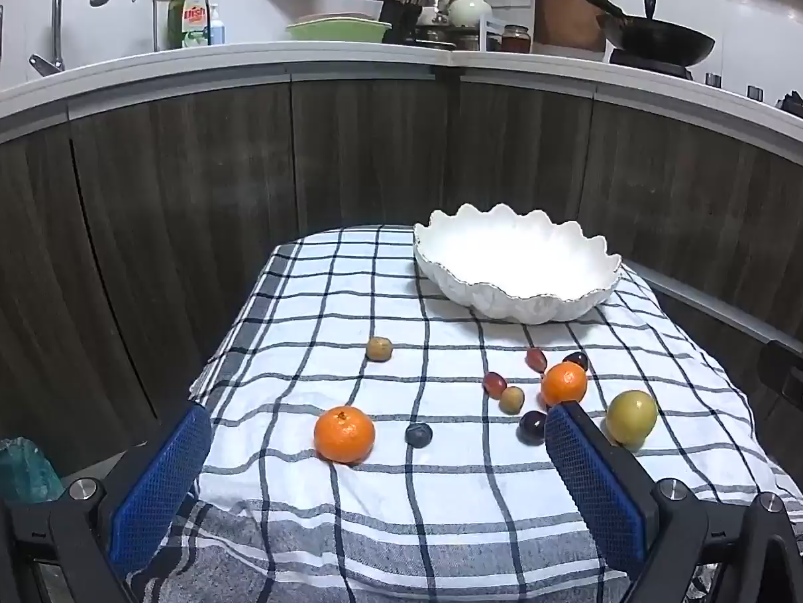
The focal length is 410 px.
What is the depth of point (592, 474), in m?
0.077
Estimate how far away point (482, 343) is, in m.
0.438
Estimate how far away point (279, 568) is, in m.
0.212
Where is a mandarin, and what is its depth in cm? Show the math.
Position in the image: (344, 434)
Edges: (314, 429), (374, 440)
Size in pixels = √((374 − 314)² + (440 − 429)²) = 61 px
Actual size ≈ 4.7 cm
Distance from the camera = focal length × actual size / size in pixels = 410 × 4.7 / 61 = 31.6 cm
